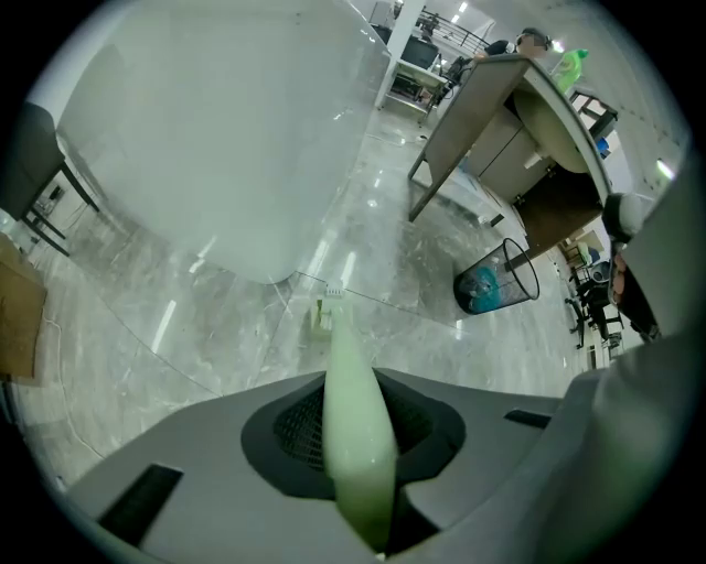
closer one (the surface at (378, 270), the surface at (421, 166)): the surface at (378, 270)
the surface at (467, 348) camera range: 54 centimeters
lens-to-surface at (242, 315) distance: 40 centimeters
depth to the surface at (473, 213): 97 centimeters
